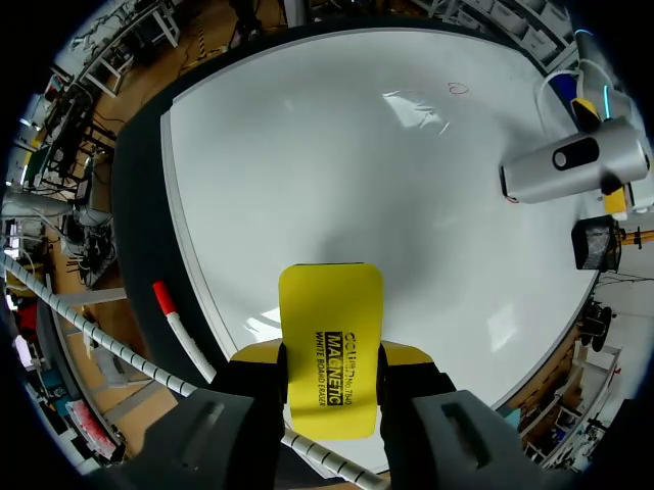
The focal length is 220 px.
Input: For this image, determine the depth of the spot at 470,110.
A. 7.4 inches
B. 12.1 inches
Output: A.
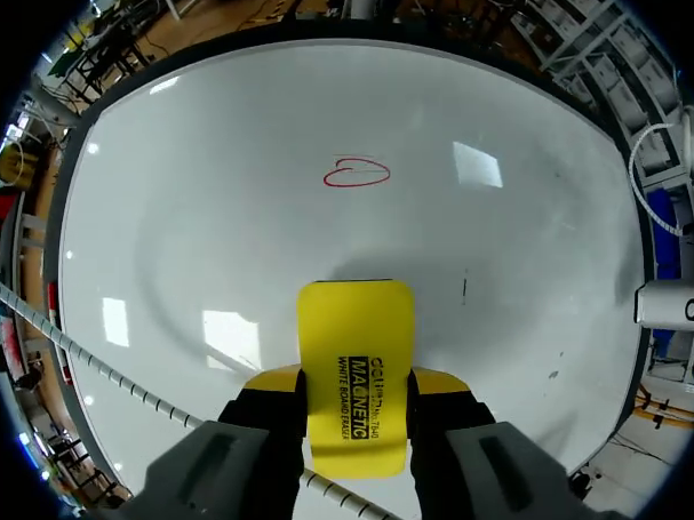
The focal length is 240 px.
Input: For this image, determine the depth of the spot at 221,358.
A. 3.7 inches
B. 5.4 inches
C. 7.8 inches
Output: B.
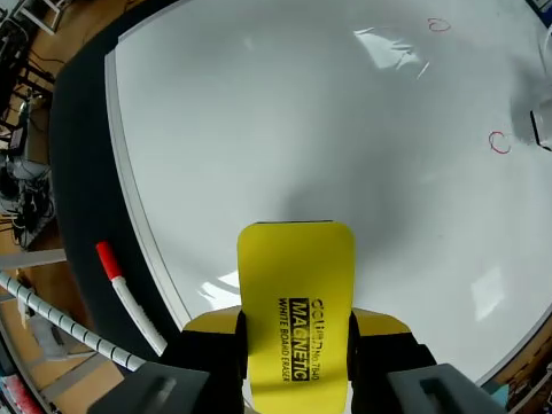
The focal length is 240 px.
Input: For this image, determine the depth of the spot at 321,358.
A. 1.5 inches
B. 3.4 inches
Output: B.
